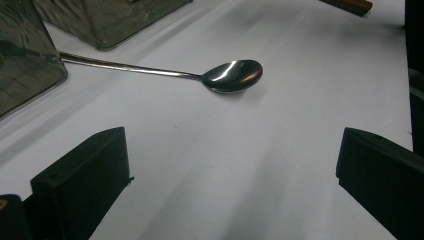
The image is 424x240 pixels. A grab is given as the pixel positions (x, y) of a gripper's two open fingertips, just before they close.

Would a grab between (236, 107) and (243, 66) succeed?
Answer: Yes

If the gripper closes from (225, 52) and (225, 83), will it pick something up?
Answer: No

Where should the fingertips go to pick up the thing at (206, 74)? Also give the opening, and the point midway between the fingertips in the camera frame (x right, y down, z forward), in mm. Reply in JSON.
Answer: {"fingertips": [[231, 59], [240, 114]], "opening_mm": 66, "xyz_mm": [21, -30, 182]}

